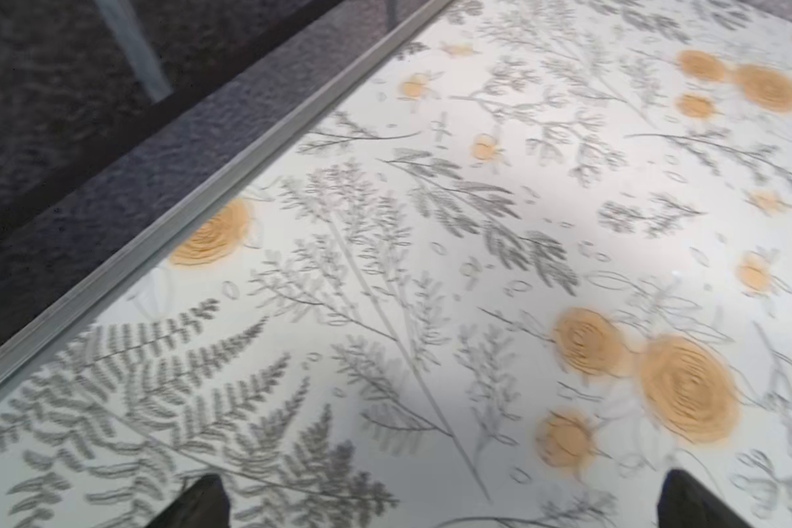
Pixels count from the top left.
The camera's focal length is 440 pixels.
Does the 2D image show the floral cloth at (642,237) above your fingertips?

yes

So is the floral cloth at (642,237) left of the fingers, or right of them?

right

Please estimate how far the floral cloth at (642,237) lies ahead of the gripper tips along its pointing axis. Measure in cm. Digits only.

12.7

